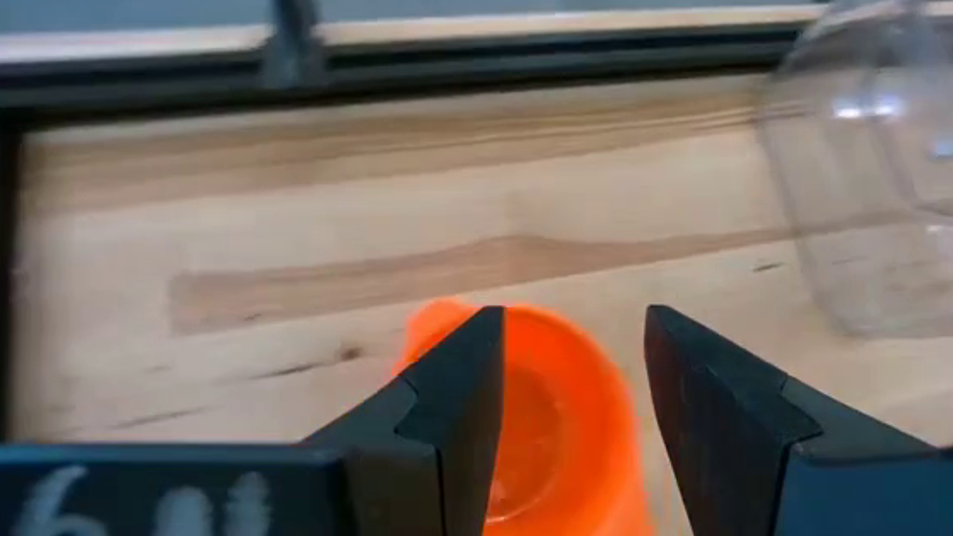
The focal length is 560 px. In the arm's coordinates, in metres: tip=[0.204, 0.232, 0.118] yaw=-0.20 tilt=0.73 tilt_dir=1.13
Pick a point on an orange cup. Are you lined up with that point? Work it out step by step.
Orange cup: pixel (567, 490)
Spot straight below the gripper: (494, 390)
Offset right in the picture ≈ 0.031 m
Offset up in the picture ≈ -0.040 m
Picture right, in the arm's axes = (cos(yaw), sin(yaw)) = (cos(-0.20), sin(-0.20)) = (0.980, -0.199)
Picture up, in the arm's axes = (-sin(yaw), cos(yaw)) = (0.199, 0.980)
Move = offset right × picture right + offset up × picture up = 0.031 × (0.980, -0.199) + (-0.040) × (0.199, 0.980) = (0.022, -0.045) m
Goal = tip + move = (0.204, 0.232) + (0.022, -0.045) = (0.226, 0.187) m
Length of the move = √(0.022² + (-0.045)²) = 0.050 m
Lined up (within 0.02 m)? 0.050 ≥ 0.02, so no
